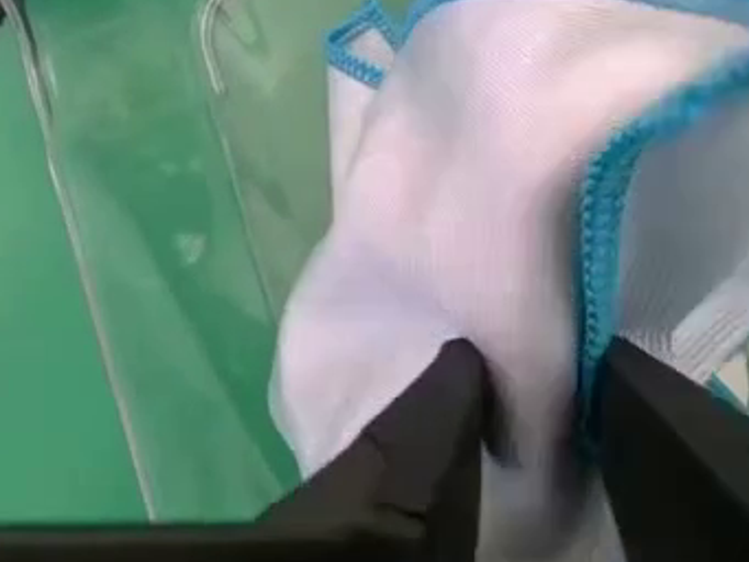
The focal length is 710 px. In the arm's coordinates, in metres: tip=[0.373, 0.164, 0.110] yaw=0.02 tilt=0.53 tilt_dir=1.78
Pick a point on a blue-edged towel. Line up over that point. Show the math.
Blue-edged towel: pixel (530, 200)
Going straight down, the gripper lands at: (534, 388)
Offset right in the picture ≈ 0.000 m
Offset up in the picture ≈ 0.027 m
Picture right, in the arm's axes = (cos(yaw), sin(yaw)) = (cos(0.02), sin(0.02)) = (1.000, 0.020)
Picture up, in the arm's axes = (-sin(yaw), cos(yaw)) = (-0.020, 1.000)
Move = offset right · picture right + offset up · picture up = 0.000 · (1.000, 0.020) + 0.027 · (-0.020, 1.000) = (-0.001, 0.027) m
New position = tip + move = (0.373, 0.164) + (-0.001, 0.027) = (0.372, 0.191) m
Length of the move = √((-0.001)² + 0.027²) = 0.027 m
Already lined up (within 0.02 m)? 0.027 ≥ 0.02, so no
